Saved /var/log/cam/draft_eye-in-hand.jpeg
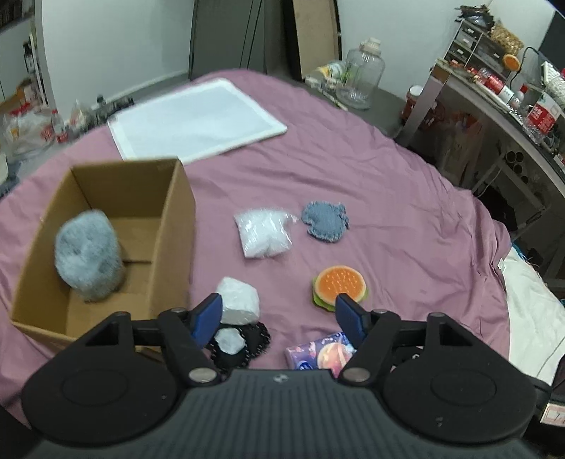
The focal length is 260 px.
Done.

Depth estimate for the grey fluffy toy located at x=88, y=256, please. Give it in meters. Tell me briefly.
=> 0.213 metres.
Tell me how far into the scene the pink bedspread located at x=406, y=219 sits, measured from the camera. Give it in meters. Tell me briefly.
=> Depth: 0.405 metres.
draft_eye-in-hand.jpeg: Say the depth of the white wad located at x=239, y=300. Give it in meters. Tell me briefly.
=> It's about 0.242 metres away.
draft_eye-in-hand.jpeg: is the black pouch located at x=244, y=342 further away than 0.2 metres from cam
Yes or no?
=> yes
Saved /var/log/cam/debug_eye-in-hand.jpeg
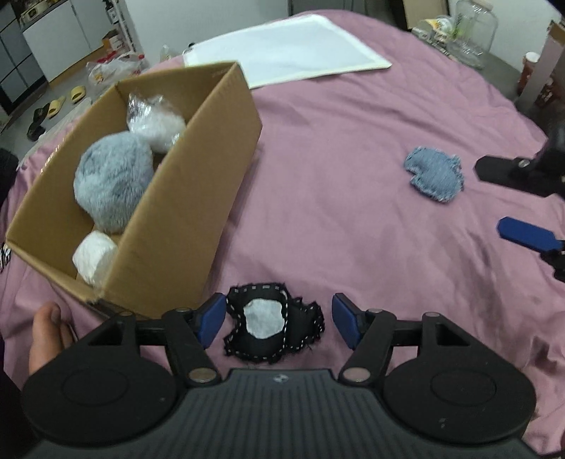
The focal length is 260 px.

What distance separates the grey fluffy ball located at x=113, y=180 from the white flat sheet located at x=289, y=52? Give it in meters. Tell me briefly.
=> About 0.337 metres, straight-line.
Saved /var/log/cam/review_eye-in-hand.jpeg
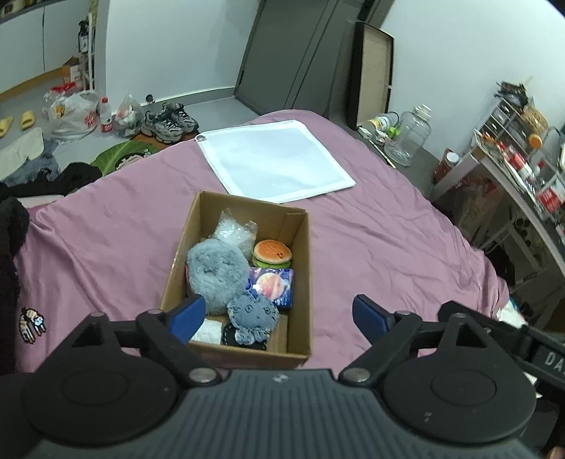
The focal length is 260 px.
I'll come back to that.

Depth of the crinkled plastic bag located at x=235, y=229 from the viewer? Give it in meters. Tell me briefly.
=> I'd say 0.349 metres.
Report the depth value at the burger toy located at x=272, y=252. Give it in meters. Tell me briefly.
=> Its depth is about 0.374 metres.
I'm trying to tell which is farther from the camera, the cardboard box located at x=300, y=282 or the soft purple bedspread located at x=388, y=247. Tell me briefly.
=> The soft purple bedspread lies farther out.
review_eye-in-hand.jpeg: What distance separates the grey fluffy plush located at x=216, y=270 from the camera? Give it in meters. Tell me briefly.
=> Somewhere near 0.312 metres.
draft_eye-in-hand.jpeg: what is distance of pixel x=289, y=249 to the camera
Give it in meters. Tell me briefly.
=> It's 0.330 metres away.
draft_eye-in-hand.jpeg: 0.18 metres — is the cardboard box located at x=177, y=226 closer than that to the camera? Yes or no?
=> no
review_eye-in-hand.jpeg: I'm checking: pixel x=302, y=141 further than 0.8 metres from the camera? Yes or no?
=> no
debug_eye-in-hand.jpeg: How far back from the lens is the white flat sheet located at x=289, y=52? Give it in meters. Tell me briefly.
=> Looks like 0.349 metres.
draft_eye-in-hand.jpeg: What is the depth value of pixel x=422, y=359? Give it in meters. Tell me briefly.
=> 0.060 metres, roughly.
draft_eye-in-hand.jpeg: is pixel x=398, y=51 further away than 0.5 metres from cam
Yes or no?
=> yes
